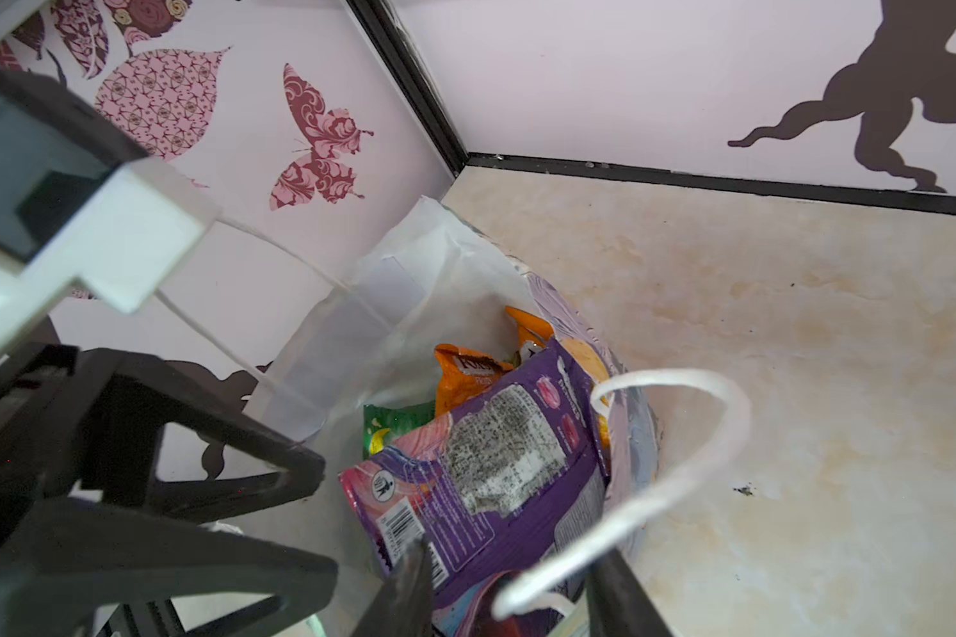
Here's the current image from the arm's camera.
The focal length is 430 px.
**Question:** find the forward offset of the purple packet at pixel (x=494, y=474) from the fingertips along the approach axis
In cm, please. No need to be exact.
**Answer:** 9

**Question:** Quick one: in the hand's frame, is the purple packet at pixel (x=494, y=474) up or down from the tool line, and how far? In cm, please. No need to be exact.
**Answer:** down: 7

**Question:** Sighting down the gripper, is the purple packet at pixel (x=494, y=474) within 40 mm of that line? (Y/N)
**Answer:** N

